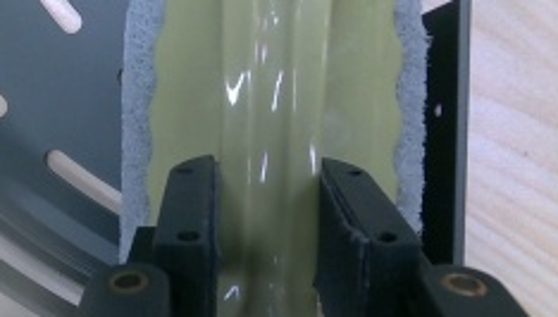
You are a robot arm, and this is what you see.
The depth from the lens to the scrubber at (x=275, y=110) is 9.4 cm.
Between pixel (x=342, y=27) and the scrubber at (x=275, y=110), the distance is 2.6 cm.
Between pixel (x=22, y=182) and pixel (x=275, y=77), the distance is 12.6 cm.
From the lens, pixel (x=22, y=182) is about 17.8 cm away.
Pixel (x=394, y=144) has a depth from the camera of 12.5 cm.
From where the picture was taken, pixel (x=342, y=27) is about 10.8 cm away.
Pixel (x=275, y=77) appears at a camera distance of 9.4 cm.
